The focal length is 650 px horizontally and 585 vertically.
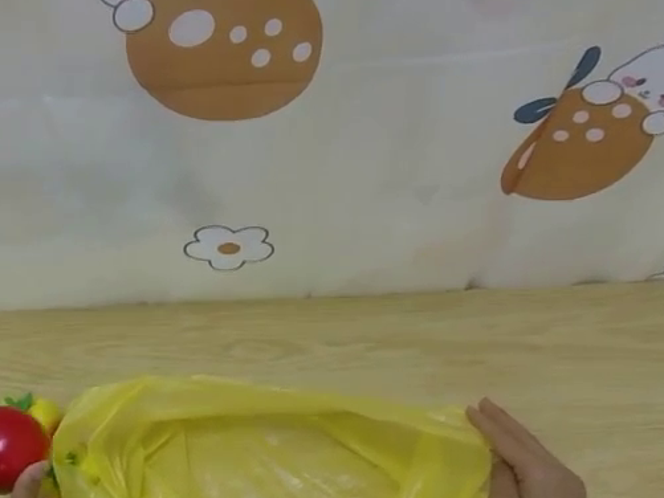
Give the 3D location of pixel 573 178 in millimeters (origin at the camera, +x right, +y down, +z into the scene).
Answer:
(213, -69, 653)

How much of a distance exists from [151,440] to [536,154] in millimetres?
455

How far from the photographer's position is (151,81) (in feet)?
1.517

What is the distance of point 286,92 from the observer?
491 millimetres

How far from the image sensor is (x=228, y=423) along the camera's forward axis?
0.621 m

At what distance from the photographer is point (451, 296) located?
2.595ft

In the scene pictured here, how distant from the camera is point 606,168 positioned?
2.145 feet

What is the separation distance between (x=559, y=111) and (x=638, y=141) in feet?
0.295

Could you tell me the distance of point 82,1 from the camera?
404 mm

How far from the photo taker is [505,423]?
1.672 feet

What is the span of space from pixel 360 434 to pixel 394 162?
27.8 centimetres

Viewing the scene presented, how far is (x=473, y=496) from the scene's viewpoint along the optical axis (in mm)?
541

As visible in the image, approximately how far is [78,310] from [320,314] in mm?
282

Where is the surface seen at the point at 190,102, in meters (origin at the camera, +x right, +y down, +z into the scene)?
(-0.105, -0.121, 0.485)

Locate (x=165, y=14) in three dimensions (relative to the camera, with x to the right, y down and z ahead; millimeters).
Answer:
(-108, -168, 423)

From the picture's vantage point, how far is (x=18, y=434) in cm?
46.8
